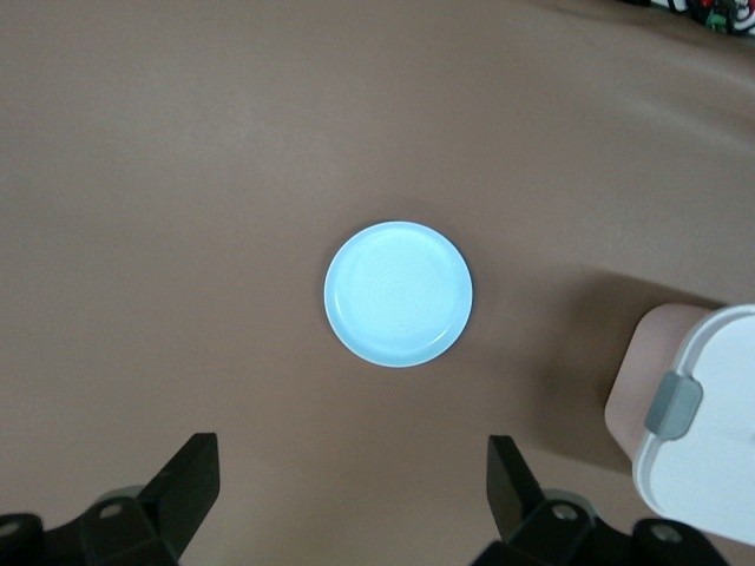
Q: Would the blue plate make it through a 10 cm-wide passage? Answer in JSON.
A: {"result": false}
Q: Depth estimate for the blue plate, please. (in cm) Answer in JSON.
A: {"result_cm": 58.8}
